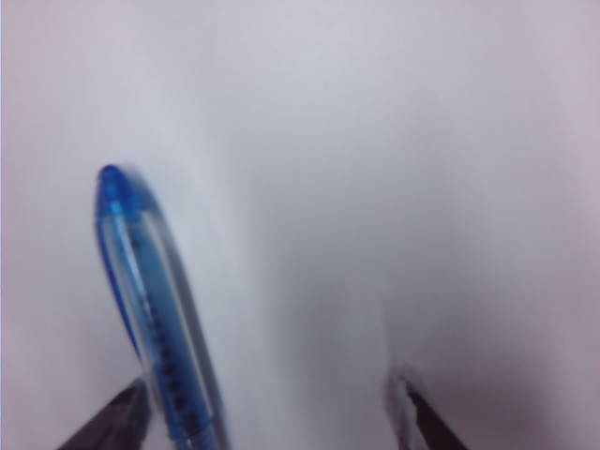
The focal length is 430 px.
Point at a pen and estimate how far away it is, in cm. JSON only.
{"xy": [155, 308], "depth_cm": 9.4}
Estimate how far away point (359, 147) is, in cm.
8.4
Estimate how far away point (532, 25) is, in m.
0.075
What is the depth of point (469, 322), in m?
0.086
